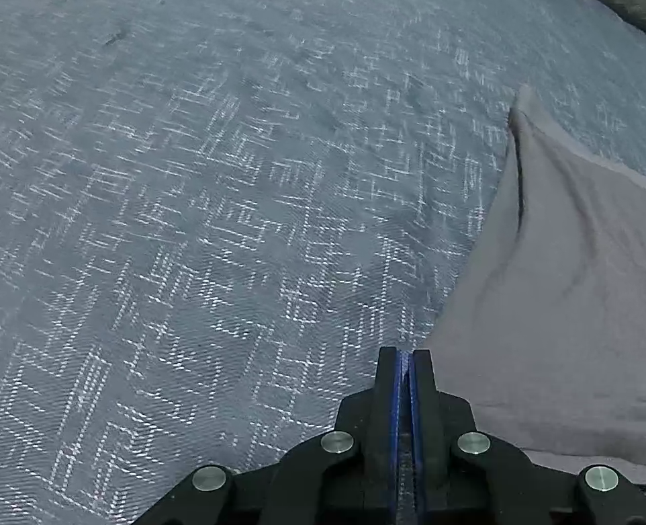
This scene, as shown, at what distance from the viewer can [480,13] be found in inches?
14.71

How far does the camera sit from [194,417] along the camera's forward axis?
12.4 cm

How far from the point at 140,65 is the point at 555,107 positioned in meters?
0.30

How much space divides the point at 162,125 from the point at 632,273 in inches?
10.48

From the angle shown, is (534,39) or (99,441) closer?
(99,441)

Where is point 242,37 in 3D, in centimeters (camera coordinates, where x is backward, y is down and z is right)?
(-24.8, -14.9, -6.0)

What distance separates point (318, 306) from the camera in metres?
0.15

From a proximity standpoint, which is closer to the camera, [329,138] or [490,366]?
[490,366]

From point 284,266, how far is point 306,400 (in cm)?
5.3

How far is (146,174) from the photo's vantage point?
0.562 feet

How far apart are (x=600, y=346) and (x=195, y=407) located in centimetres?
17.2

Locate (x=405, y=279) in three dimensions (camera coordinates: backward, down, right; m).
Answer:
(-0.167, 0.007, 0.033)

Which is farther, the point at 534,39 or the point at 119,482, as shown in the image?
the point at 534,39

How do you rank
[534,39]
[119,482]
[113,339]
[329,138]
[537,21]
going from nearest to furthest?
1. [119,482]
2. [113,339]
3. [329,138]
4. [534,39]
5. [537,21]

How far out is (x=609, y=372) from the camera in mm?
150

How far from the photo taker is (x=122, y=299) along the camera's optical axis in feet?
0.46

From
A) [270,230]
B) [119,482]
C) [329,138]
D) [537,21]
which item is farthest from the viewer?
[537,21]

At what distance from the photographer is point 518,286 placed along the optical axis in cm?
17.3

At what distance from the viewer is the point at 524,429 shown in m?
0.13

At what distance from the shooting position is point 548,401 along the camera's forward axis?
0.461ft

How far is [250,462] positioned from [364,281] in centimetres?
8.1

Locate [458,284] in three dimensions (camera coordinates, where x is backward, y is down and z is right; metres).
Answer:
(-0.171, 0.010, 0.057)
